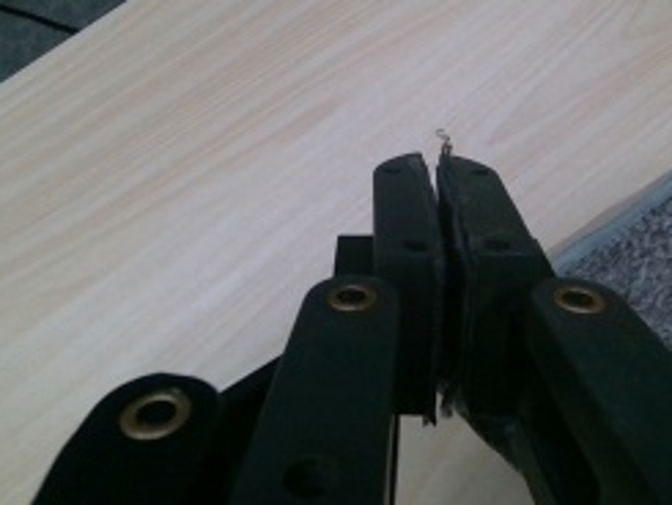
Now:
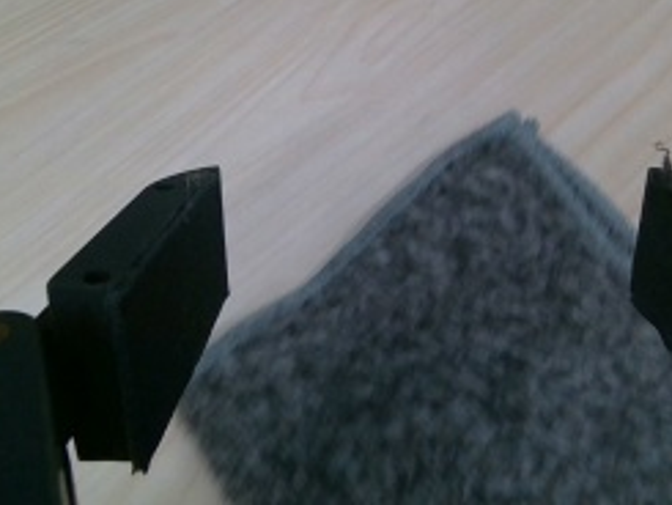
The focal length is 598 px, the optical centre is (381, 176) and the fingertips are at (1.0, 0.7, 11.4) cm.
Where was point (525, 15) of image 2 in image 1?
out of view
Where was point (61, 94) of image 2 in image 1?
[424, 35]
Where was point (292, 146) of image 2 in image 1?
[621, 74]
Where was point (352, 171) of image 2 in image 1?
out of view
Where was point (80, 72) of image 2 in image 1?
[436, 18]
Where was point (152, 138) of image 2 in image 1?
[503, 67]
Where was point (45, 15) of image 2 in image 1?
out of view
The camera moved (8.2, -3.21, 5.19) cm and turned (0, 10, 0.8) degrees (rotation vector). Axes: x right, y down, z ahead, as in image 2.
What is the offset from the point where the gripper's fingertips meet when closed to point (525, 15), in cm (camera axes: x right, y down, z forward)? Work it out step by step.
In image 1: out of view, so can't triangulate
Depth by eye ≈ 22.2 cm
Right of the camera = (x − centre x) × depth ÷ focal length = (525 − 381) × 22.2 ÷ 598 = 5.3 cm
Down from the camera = (y − centre y) × depth ÷ focal length = (15 − 176) × 22.2 ÷ 598 = -6.0 cm
Offset = (right, down, depth) − fingertips = (5.3, -6.0, 22.2) − (1.0, 0.7, 11.4) = (4.3, -6.7, 10.8) cm
Is that point where the fingertips would close? no
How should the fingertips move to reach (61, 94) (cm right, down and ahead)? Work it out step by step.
In image 1: (424, 35)
Lens distortion: small
Corrected for the turn = (424, 35) rotated by (0, -10, -0.8) degrees = (317, 35)
Disparity in x = 317 − 61 = 256 px
Pixels from centre = 317 − 381 = -64 px
Depth = (focal length × move right − pixels from centre × move ahead) ÷ disparity = (598 × 8.2 − (-64) × 5.19) ÷ 256 = (4903.6 − (-332.16)) ÷ 256 = 5235.76 ÷ 256 = 20.5 cm
Right of the camera = (x − centre x) × depth ÷ focal length = (61 − 381) × 20.5 ÷ 598 = -11.0 cm
Down from the camera = (y − centre y) × depth ÷ focal length = (94 − 176) × 20.5 ÷ 598 = -2.8 cm
Offset = (right, down, depth) − fingertips = (-11.0, -2.8, 20.5) − (1.0, 0.7, 11.4) = (-12.0, -3.5, 9.1) cm
Is that point where the fingertips would close? no
